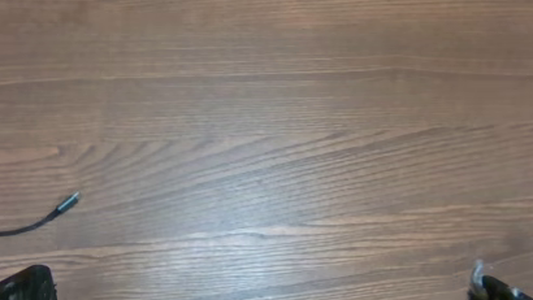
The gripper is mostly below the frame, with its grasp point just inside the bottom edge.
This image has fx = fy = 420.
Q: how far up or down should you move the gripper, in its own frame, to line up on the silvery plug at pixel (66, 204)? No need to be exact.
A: 20 cm down
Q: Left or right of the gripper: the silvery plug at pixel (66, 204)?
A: Left
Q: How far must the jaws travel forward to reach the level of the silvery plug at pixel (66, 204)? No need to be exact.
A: 33 cm
